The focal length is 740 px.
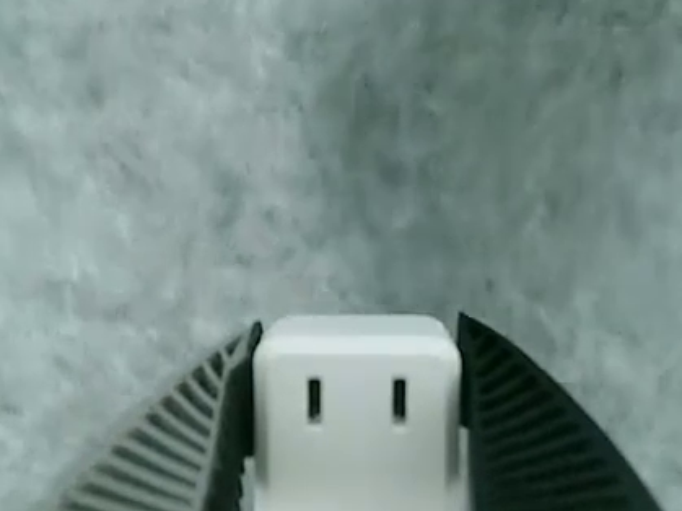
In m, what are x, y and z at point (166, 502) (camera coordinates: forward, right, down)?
(0.084, -0.019, 0.027)

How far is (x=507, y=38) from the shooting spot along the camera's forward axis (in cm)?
15.4

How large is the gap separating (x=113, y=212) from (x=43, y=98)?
25mm

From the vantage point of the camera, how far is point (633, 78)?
158mm

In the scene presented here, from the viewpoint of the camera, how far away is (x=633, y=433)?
0.17 meters

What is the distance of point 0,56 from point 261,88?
0.154 ft

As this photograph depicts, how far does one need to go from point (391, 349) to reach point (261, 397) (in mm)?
20

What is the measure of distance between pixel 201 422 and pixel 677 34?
0.13 meters

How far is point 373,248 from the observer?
6.25 inches

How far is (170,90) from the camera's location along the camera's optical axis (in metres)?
0.13

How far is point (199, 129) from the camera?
138mm

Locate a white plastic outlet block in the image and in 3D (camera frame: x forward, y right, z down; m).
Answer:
(357, 448), at (0.109, 0.002, 0.028)

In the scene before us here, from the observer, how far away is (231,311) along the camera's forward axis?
15.6 centimetres

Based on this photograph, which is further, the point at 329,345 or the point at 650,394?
the point at 650,394

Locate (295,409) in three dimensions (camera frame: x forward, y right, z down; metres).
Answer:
(0.108, -0.007, 0.022)

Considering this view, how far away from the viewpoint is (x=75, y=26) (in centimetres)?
13.0
